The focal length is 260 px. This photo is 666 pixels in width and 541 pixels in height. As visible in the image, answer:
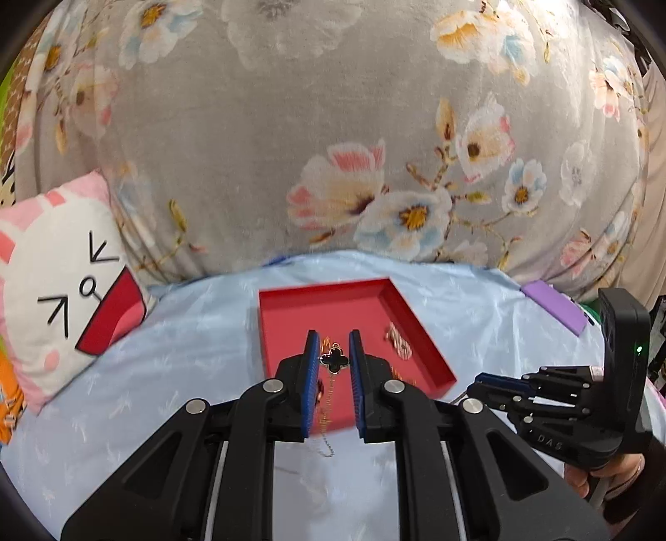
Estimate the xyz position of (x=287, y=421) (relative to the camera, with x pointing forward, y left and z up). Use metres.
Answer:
(0.067, 0.014, -0.046)

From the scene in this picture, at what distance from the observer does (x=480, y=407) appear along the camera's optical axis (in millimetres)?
62

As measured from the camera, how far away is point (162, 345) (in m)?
0.345

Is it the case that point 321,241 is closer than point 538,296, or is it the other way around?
point 321,241

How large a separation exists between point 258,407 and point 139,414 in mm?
340

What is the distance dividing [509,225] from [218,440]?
72.3 cm

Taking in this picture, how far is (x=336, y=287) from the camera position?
46.1cm

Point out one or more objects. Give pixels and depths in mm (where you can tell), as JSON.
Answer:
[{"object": "gold chain necklace", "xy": [333, 361]}, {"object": "square red cardboard tray", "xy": [416, 329], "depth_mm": 399}, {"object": "white cartoon-face cushion", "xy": [62, 291]}, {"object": "pale blue palm-print sheet", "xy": [187, 354], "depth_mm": 349}]

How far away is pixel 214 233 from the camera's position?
46.3 cm

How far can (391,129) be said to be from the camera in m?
0.387

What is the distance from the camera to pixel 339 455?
0.249 meters

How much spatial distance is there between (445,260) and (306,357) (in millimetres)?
607

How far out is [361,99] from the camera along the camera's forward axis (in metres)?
0.348

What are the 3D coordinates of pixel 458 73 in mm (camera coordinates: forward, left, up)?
(318, -228, 357)

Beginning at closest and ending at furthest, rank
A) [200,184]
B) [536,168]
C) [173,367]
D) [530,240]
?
[173,367]
[200,184]
[536,168]
[530,240]

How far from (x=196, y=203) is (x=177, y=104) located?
19.1 cm

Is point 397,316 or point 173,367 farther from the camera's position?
point 397,316

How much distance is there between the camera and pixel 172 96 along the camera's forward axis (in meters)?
0.285
